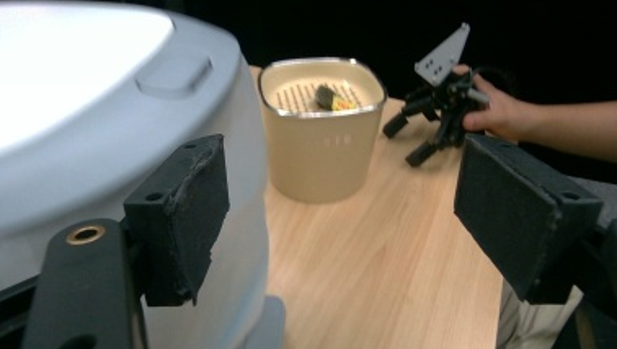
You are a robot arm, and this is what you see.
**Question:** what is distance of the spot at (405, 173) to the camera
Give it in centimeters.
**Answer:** 49.1 centimeters.

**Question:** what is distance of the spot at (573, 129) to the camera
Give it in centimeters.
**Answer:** 45.5 centimeters.

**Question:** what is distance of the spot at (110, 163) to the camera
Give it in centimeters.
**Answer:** 10.7 centimeters.

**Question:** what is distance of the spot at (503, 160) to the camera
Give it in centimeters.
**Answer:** 8.4 centimeters.

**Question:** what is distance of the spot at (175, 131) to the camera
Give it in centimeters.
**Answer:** 12.1 centimeters.

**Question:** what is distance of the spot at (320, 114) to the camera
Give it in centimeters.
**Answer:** 35.7 centimeters.

